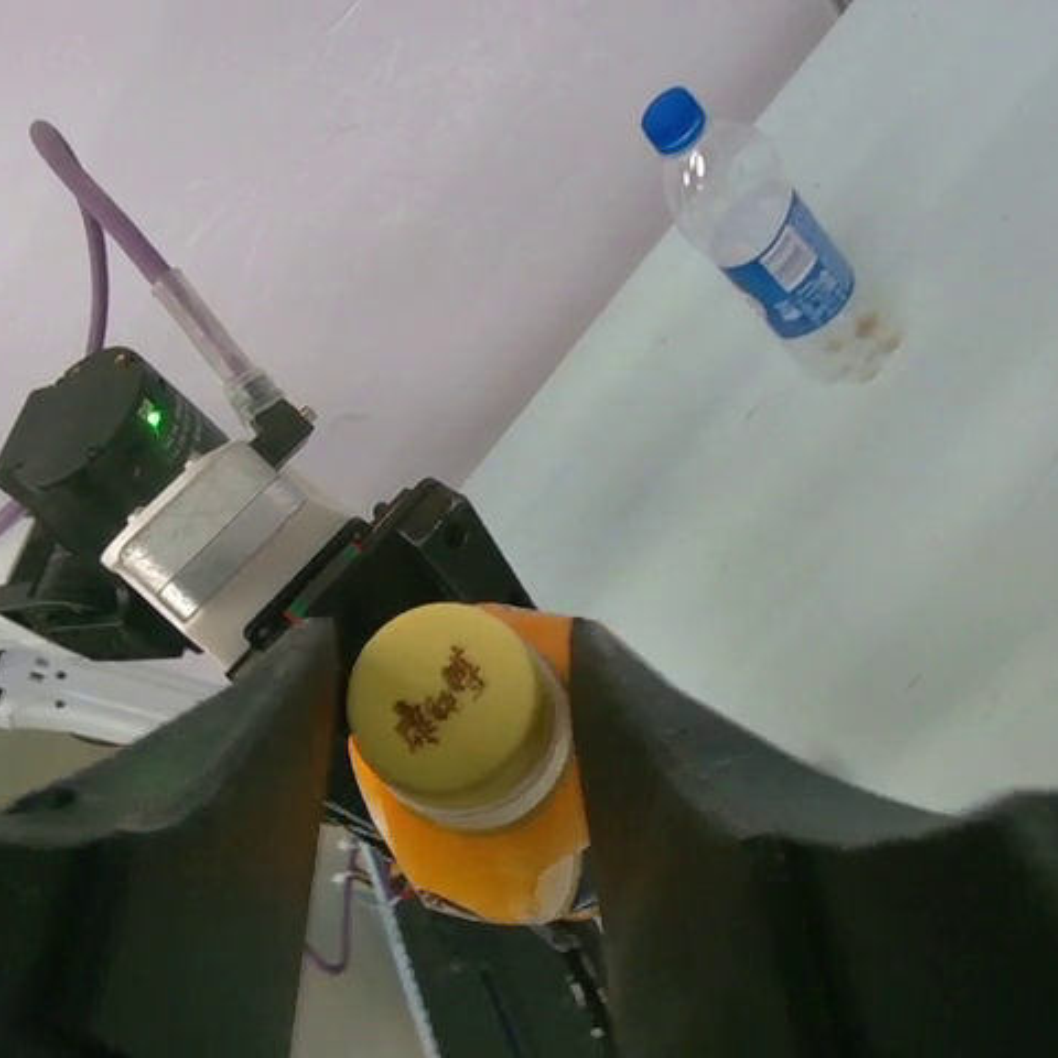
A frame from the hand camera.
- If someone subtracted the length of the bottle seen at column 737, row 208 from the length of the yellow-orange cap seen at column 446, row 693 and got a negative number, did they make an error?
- No
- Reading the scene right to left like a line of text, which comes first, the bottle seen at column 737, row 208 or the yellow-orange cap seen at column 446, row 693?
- The bottle
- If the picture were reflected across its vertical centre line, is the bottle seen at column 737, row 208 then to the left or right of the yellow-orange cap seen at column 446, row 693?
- Left
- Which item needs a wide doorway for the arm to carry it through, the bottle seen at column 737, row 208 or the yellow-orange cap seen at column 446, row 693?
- The bottle
